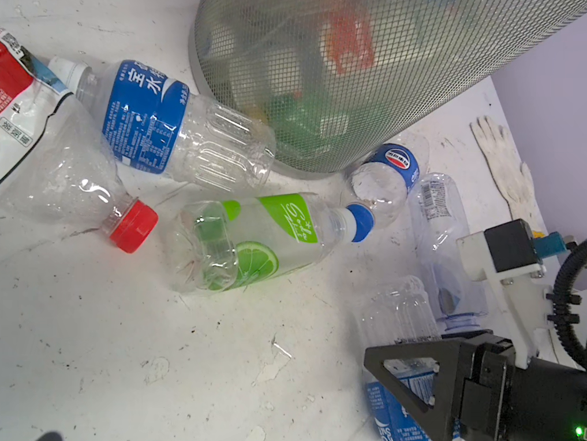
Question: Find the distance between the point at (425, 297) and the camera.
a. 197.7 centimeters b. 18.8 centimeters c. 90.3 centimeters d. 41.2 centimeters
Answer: d

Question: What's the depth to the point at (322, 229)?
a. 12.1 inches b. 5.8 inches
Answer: a

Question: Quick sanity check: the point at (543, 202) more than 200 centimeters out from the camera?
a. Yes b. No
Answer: b

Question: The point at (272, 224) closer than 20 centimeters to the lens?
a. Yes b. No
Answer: b

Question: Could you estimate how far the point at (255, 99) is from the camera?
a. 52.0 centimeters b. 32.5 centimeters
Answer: b

